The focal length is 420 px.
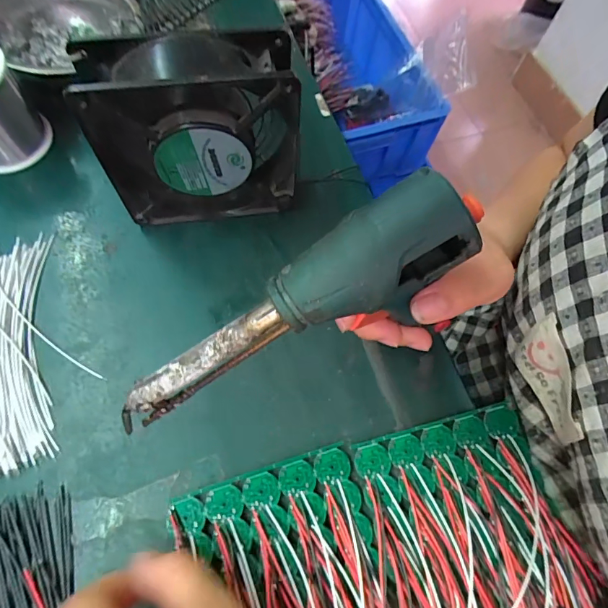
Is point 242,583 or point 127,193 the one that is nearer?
point 242,583

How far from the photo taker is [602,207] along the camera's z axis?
197 mm

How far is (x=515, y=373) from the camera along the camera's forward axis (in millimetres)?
247

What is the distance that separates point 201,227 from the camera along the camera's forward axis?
31.7 centimetres

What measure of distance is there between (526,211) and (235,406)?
9.51 inches

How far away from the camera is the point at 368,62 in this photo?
0.95 metres

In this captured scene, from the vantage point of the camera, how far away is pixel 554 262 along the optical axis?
210mm

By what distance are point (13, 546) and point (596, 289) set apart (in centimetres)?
32.1

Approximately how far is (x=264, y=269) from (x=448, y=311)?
14.6 centimetres

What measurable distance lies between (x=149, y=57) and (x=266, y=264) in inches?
5.63

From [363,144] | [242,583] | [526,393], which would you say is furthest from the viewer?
[363,144]

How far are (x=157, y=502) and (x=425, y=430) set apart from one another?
6.50 inches

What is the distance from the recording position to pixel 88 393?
263 millimetres

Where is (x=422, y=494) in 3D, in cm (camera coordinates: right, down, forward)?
(6.9, 11.1, 24.4)

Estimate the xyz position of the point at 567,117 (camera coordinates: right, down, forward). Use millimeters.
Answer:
(927, -658, 1474)

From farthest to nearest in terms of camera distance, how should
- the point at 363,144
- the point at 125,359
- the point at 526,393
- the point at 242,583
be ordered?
the point at 363,144, the point at 125,359, the point at 526,393, the point at 242,583

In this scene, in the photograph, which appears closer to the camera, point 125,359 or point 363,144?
point 125,359

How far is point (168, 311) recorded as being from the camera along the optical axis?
0.29 m

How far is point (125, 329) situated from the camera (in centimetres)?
28.0

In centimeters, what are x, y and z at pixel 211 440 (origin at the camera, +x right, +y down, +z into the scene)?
(-5.7, 8.4, 25.7)

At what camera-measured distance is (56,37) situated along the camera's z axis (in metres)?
0.37

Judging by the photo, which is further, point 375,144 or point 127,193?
point 375,144

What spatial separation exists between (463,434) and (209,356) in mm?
170
